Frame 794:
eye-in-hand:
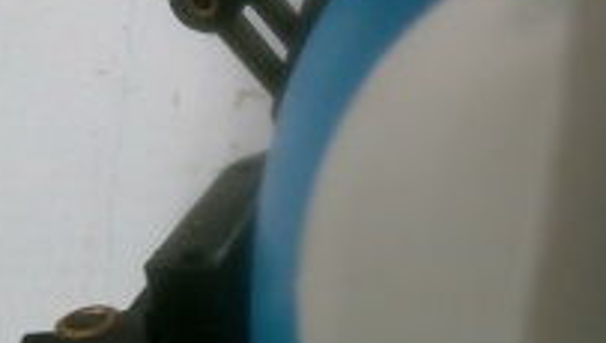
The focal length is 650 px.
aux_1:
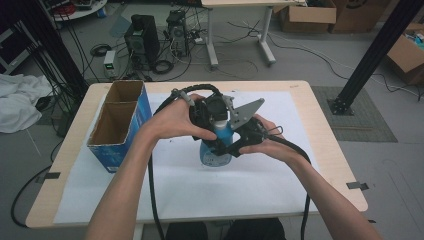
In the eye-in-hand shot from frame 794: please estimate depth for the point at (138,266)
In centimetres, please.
31 cm
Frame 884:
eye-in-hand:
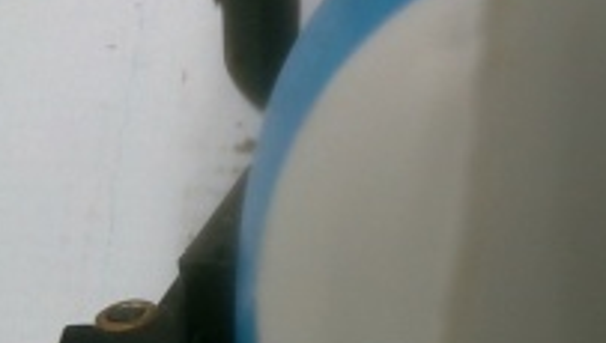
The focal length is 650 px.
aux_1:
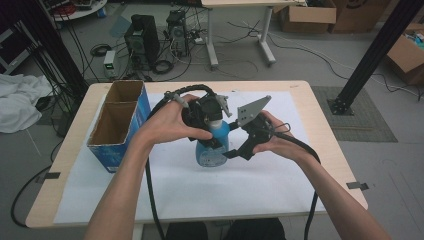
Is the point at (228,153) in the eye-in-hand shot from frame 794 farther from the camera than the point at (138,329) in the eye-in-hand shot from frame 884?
Yes
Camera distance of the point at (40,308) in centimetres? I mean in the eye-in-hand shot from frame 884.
32 cm
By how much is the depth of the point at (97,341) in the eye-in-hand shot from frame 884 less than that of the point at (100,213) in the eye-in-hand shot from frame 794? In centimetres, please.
24 cm
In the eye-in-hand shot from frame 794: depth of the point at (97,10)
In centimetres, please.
33 cm
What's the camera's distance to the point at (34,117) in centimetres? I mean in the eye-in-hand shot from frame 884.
34 cm
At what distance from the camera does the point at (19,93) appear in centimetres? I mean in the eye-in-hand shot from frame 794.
34 cm
